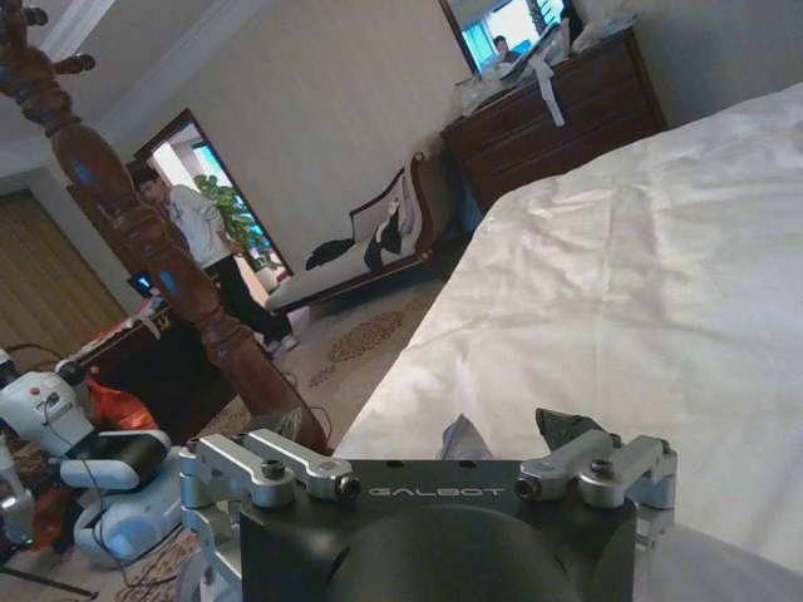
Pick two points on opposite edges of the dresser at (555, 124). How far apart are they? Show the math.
Physical size ≈ 113.3 cm
Opposite edges: (463, 170), (648, 78)
Size in the image = √((648 − 463)² + (170 − 78)²) = 207 px
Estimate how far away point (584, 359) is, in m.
0.641
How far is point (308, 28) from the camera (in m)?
3.603
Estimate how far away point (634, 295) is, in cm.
71.3
